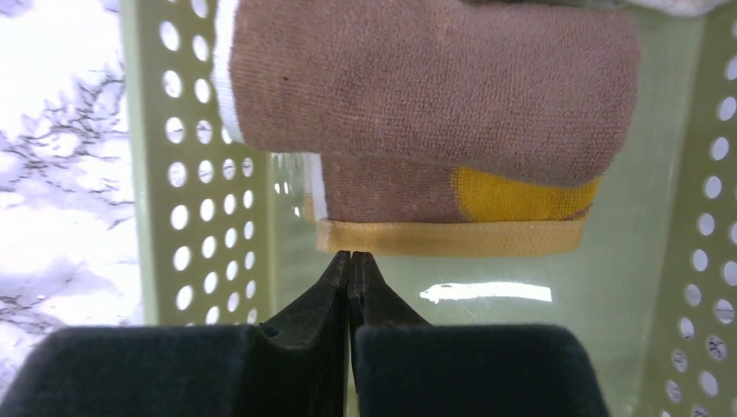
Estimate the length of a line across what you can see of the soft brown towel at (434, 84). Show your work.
Physical span ≈ 12.8 cm
Endpoints: (215, 66), (634, 102)
Span in the image = √((634 - 215)² + (102 - 66)²) = 421 px
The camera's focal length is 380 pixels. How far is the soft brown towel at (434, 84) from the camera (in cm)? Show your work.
Distance from the camera = focal length × physical span / span in the image = 380 × 12.8 / 421 = 11.6 cm
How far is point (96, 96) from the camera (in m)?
0.203
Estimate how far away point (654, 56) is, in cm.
15.4
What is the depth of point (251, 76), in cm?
11.7
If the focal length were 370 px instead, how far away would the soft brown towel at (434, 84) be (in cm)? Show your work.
Distance from the camera = focal length × physical span / span in the image = 370 × 12.8 / 421 = 11.2 cm
